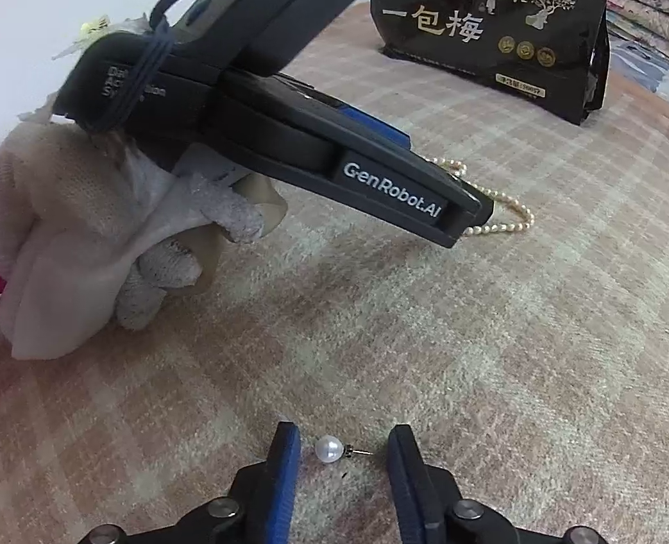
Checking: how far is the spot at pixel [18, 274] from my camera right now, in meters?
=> roughly 0.114 meters
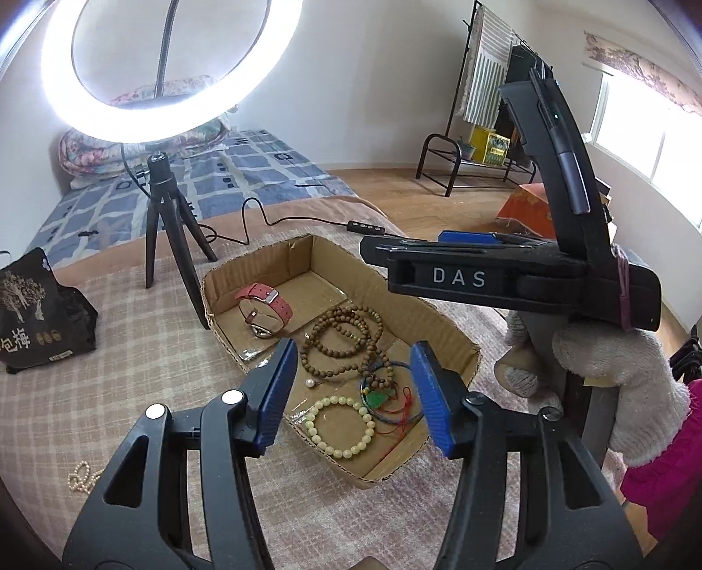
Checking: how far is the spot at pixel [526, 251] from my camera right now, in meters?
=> roughly 0.093 meters
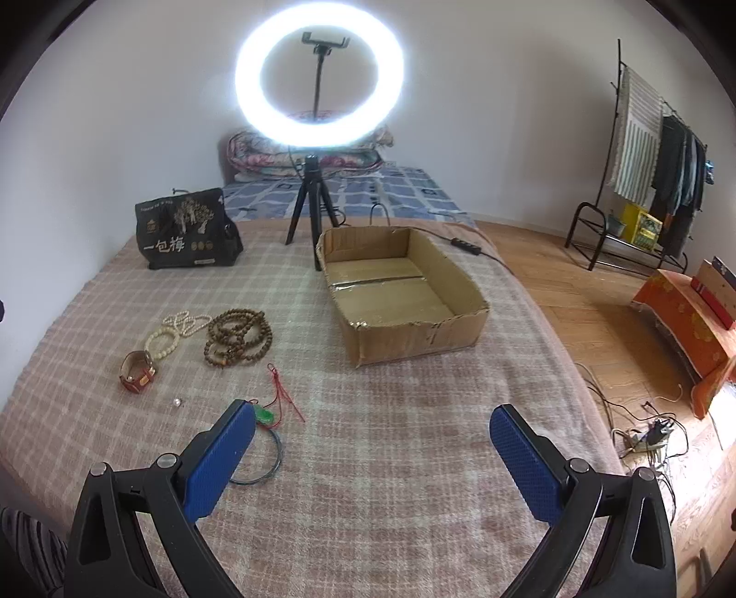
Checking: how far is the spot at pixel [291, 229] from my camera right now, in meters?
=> roughly 0.543 meters
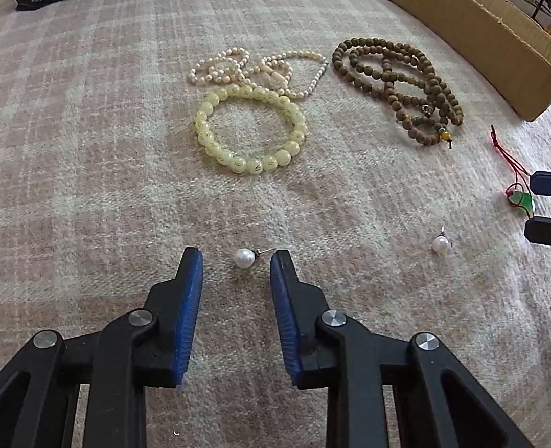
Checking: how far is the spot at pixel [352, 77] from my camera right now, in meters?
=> roughly 0.186 meters
